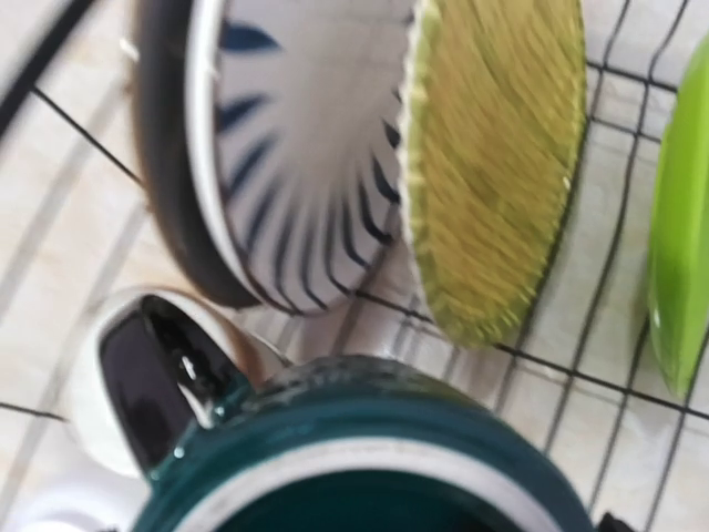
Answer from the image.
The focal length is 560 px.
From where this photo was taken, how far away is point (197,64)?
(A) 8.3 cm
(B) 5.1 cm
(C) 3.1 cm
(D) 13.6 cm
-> (D) 13.6 cm
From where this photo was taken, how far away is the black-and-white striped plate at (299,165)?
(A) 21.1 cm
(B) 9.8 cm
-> (A) 21.1 cm
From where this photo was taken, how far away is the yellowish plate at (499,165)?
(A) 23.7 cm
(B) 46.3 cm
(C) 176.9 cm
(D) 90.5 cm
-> (A) 23.7 cm
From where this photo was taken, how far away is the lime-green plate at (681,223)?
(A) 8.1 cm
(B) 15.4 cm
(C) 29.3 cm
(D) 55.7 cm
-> (B) 15.4 cm
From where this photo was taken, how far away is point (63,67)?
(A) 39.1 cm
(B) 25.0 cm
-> (A) 39.1 cm
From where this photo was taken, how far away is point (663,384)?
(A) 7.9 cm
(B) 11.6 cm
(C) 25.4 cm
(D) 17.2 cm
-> (C) 25.4 cm
